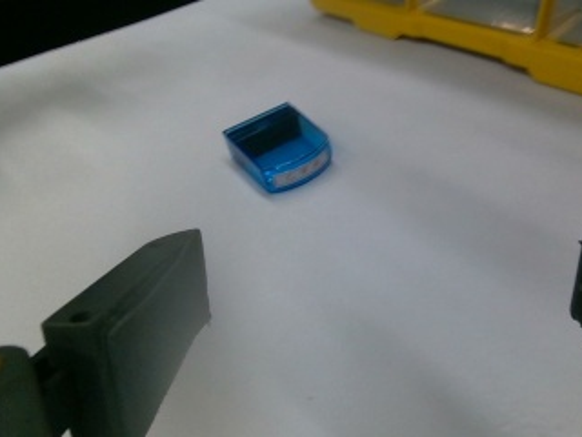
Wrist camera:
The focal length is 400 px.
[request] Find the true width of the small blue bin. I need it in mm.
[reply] 53
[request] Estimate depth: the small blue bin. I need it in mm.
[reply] 263
